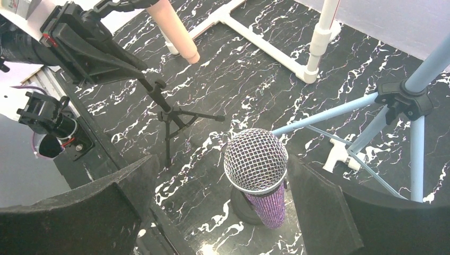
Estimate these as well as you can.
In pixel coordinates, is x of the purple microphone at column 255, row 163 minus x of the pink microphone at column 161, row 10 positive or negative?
positive
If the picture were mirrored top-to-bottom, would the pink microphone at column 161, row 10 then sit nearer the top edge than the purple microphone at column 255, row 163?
no
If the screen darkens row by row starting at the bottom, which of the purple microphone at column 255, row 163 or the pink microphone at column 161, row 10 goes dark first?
the purple microphone
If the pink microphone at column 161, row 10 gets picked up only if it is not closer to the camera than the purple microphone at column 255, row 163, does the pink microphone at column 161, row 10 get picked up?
yes
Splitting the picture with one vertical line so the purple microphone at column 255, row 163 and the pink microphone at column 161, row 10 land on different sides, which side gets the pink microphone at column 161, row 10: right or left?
left
